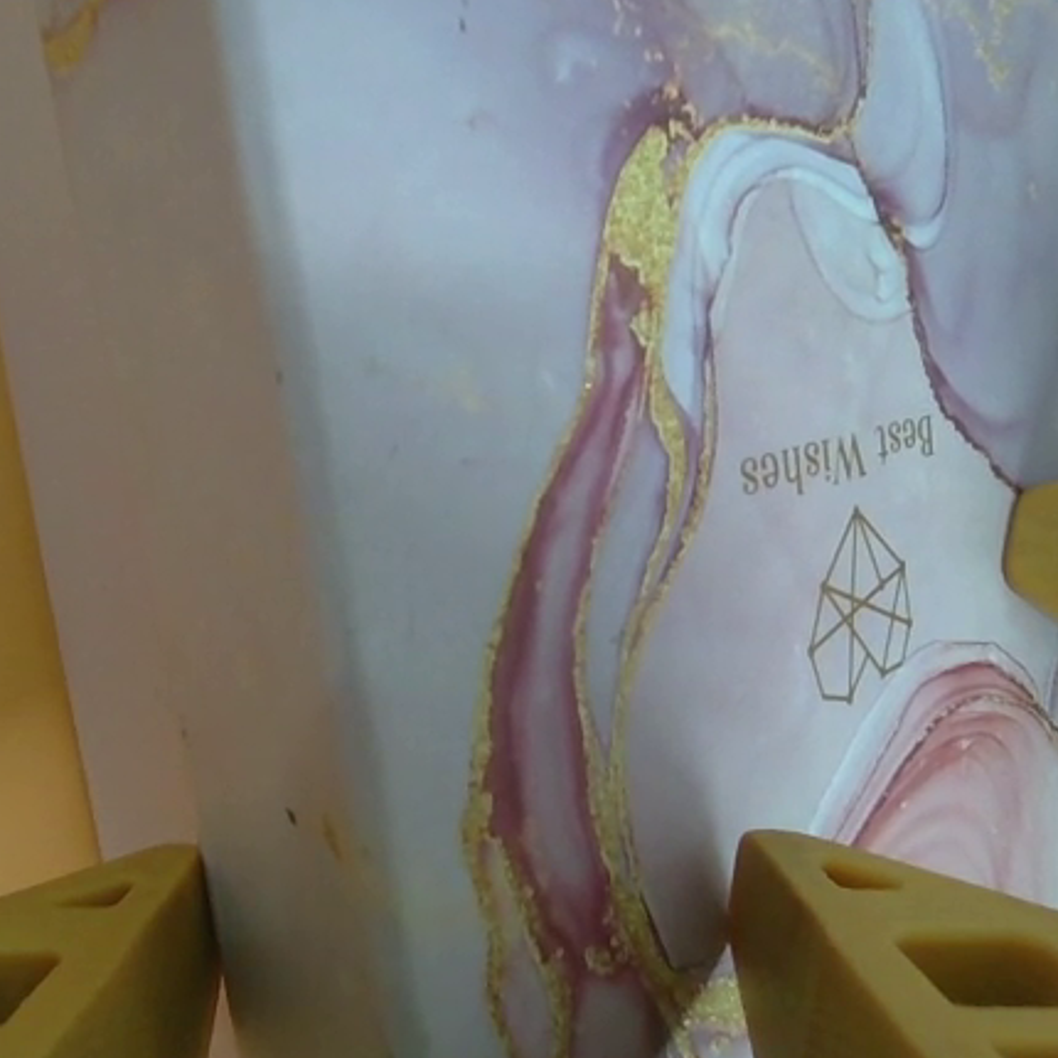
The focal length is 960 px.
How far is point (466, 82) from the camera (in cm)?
7.0
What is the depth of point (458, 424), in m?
0.070
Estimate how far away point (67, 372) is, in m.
0.092
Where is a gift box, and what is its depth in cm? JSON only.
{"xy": [547, 436], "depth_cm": 7.6}
